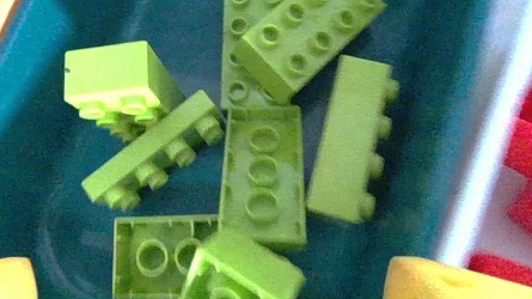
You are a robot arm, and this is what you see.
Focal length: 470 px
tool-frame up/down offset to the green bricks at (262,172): 4 cm down
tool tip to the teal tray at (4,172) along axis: 9 cm
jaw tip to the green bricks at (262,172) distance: 10 cm
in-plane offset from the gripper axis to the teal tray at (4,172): 8 cm left; 4 cm down
